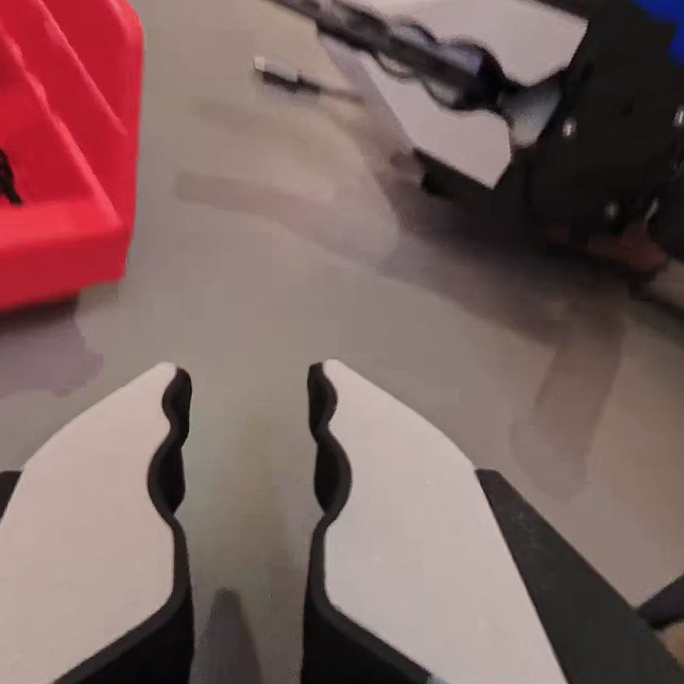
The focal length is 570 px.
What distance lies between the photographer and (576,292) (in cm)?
35.1

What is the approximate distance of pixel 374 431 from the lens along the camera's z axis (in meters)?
0.103

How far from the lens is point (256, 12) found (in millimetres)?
419

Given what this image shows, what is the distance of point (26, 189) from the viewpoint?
0.233 metres

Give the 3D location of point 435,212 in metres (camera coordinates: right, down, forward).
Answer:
(0.048, -0.069, 0.348)

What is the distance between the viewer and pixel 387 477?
3.61 inches

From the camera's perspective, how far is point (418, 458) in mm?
97

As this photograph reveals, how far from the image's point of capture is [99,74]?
168mm

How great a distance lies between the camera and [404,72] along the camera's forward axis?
28.5 centimetres

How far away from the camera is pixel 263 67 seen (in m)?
0.366
